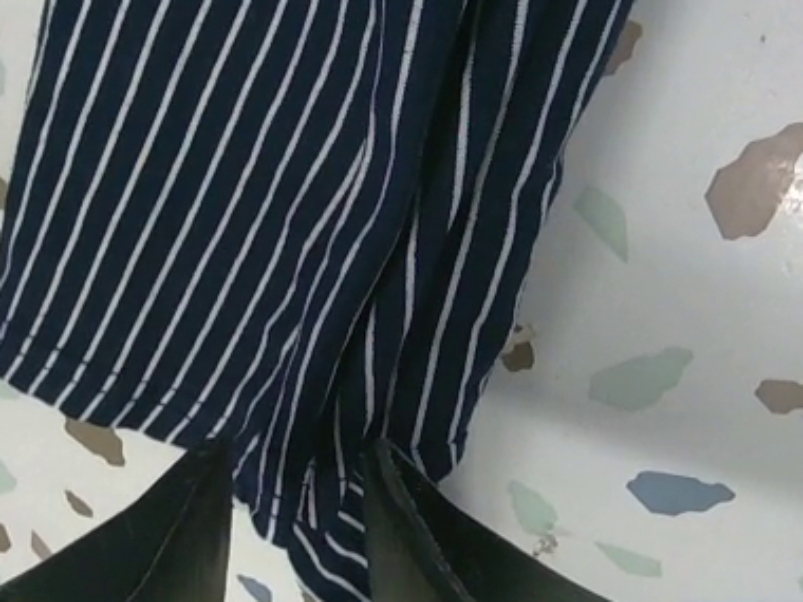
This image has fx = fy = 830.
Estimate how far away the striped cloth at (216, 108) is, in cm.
15.3
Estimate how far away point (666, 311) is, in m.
0.15
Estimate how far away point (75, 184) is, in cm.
16.7
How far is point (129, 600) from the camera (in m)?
0.08
